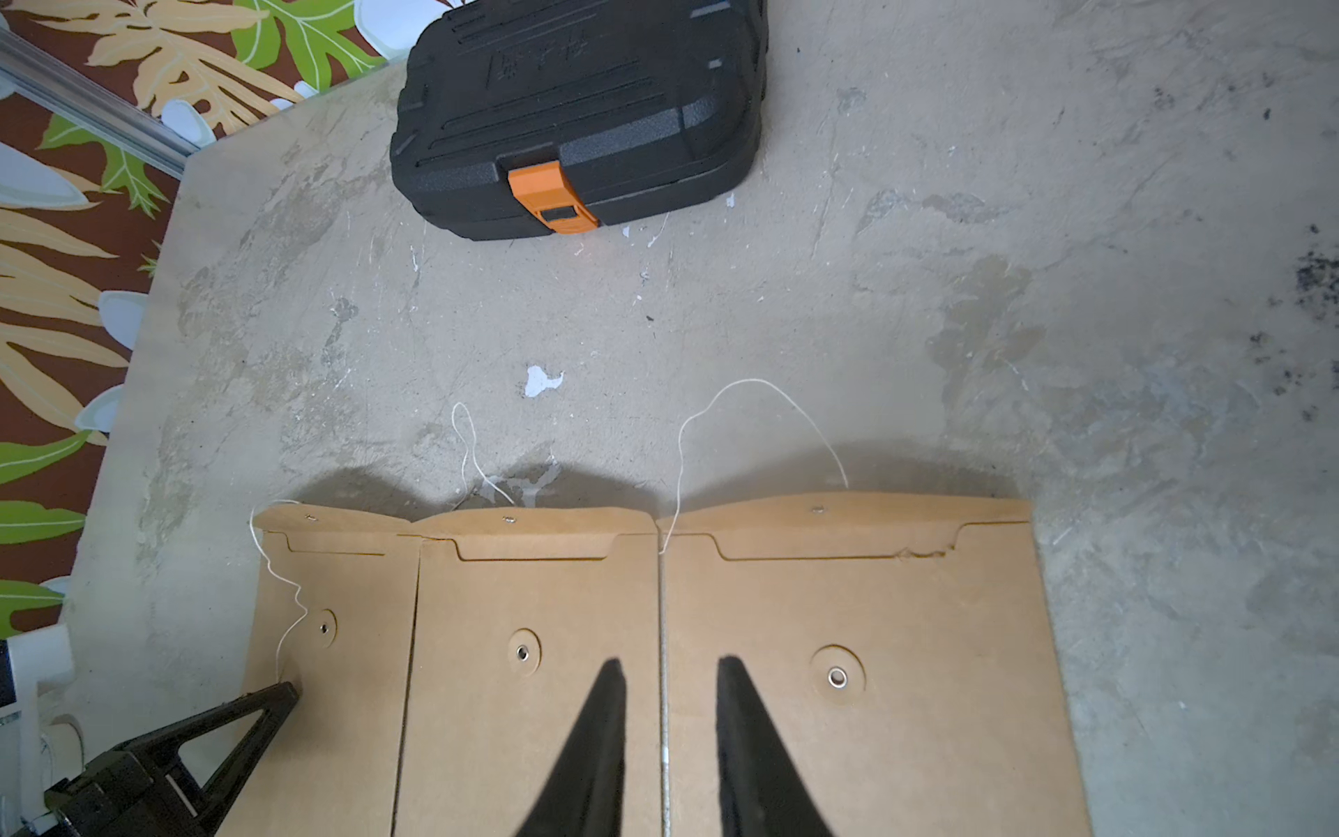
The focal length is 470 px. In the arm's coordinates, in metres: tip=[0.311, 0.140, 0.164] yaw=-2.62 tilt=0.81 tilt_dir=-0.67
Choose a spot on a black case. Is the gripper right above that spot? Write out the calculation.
Black case: pixel (621, 88)
Going straight down, the gripper lands at: (781, 613)
Offset right in the image ≈ -0.061 m
Offset up in the image ≈ 0.254 m
Image right, in the arm's axes = (cos(yaw), sin(yaw)) = (cos(-2.62), sin(-2.62)) = (-0.867, -0.498)
Image up, in the arm's axes = (-sin(yaw), cos(yaw)) = (0.498, -0.867)
Move = offset right * image right + offset up * image up = -0.061 * (-0.867, -0.498) + 0.254 * (0.498, -0.867) = (0.179, -0.190) m
Goal = tip + move = (0.311, 0.140) + (0.179, -0.190) = (0.490, -0.050) m
Length of the move = sqrt(0.179^2 + (-0.190)^2) = 0.261 m
Lined up (within 0.02 m)? 0.261 >= 0.02, so no
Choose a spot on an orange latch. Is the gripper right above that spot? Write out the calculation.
Orange latch: pixel (541, 187)
Going straight down, the gripper lands at: (781, 613)
Offset right in the image ≈ -0.121 m
Offset up in the image ≈ 0.224 m
Image right, in the arm's axes = (cos(yaw), sin(yaw)) = (cos(-2.62), sin(-2.62)) = (-0.867, -0.498)
Image up, in the arm's axes = (-sin(yaw), cos(yaw)) = (0.498, -0.867)
Move = offset right * image right + offset up * image up = -0.121 * (-0.867, -0.498) + 0.224 * (0.498, -0.867) = (0.216, -0.134) m
Goal = tip + move = (0.311, 0.140) + (0.216, -0.134) = (0.527, 0.006) m
Length of the move = sqrt(0.216^2 + (-0.134)^2) = 0.254 m
Lined up (within 0.02 m)? 0.254 >= 0.02, so no
